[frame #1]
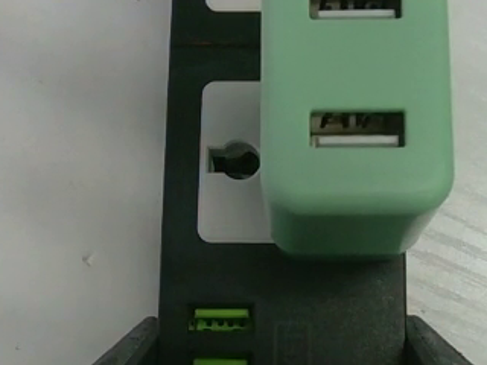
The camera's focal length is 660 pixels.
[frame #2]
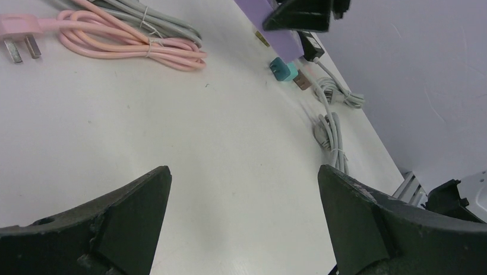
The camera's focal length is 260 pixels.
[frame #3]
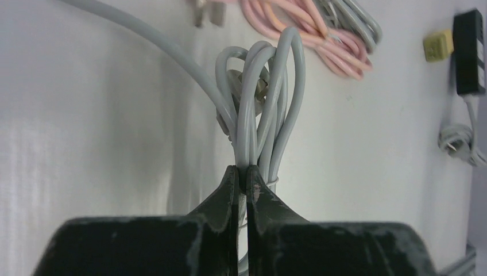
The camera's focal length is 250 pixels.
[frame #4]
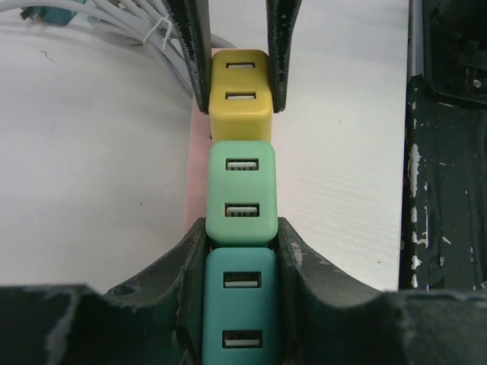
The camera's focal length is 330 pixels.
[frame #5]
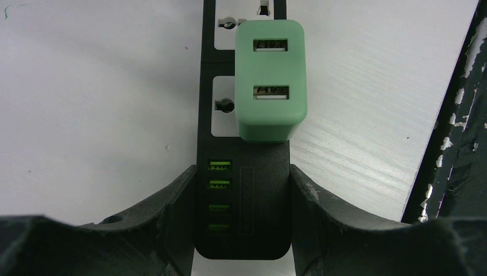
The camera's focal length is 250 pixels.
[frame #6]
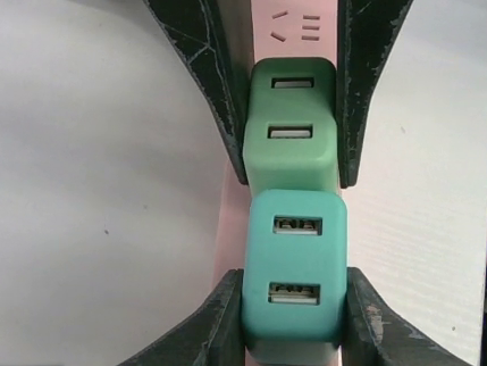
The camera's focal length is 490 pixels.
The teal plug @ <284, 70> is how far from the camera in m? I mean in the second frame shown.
About 0.482 m
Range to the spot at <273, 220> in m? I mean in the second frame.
About 0.327 m
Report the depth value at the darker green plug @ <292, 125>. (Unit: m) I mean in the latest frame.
About 0.137 m
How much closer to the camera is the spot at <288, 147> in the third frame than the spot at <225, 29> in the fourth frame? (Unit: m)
0.059 m
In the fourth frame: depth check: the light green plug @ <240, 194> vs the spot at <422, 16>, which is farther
The spot at <422, 16>
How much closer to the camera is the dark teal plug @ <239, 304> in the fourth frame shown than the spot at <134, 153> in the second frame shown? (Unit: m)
0.154 m
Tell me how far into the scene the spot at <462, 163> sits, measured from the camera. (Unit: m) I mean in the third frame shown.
About 0.546 m
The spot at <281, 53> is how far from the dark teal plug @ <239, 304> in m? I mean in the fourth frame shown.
About 0.090 m
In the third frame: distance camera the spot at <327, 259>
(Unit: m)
About 0.032 m
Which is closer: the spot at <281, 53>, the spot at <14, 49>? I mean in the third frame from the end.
The spot at <281, 53>
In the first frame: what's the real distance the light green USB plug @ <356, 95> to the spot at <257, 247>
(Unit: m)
About 0.049 m
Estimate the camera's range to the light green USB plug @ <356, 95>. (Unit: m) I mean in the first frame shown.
About 0.087 m
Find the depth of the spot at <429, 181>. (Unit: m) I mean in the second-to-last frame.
About 0.153 m
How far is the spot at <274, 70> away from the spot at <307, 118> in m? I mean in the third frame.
About 0.135 m
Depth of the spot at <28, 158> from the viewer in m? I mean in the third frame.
About 0.141 m
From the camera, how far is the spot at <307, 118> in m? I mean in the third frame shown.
About 0.265 m
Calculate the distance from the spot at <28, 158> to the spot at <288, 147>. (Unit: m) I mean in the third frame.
About 0.202 m
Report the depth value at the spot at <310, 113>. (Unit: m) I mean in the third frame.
About 0.268 m
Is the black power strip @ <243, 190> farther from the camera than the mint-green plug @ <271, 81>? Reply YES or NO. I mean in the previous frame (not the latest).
YES
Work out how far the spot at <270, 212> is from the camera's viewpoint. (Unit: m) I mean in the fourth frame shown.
About 0.116 m
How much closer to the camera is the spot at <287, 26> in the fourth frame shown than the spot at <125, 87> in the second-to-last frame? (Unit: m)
0.054 m
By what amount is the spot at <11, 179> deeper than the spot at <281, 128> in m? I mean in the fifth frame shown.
About 0.069 m
